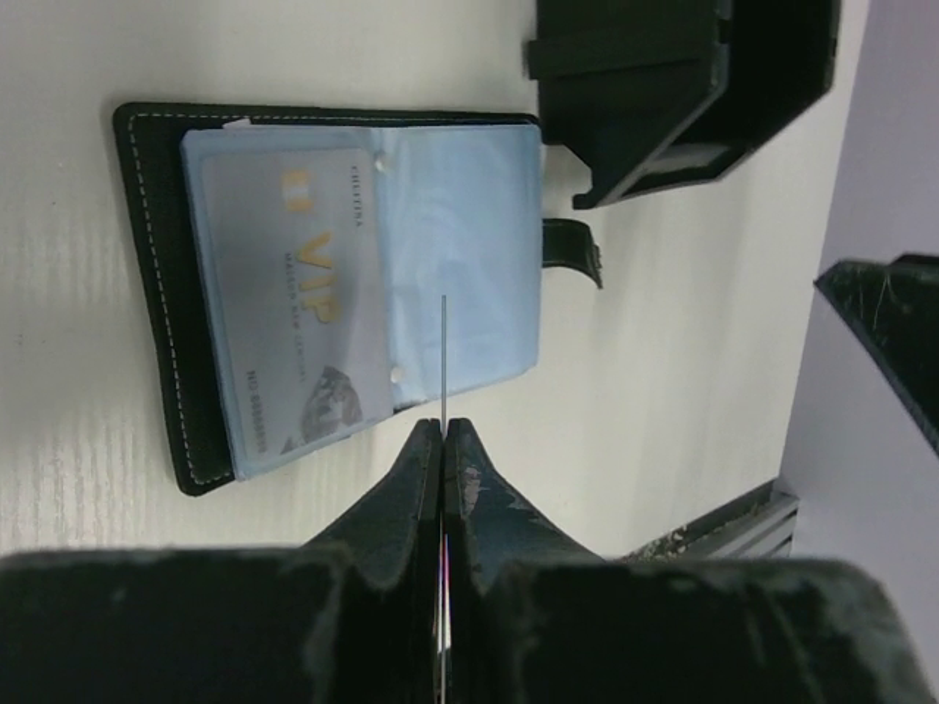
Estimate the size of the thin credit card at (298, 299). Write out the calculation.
Physical size: about 8.6 cm
Endpoints: (285, 153), (312, 447)
Size in the image = sqrt((312 - 285)^2 + (447 - 153)^2) = 295 px
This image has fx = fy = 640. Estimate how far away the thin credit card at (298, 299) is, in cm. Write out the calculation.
Distance = focal length * physical size / size in the image = 640 * 8.6 / 295 = 18.7 cm
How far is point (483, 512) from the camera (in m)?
0.090
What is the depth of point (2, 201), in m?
0.137
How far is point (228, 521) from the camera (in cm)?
19.2
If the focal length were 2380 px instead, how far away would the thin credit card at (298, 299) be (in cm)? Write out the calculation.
Distance = focal length * physical size / size in the image = 2380 * 8.6 / 295 = 69.4 cm
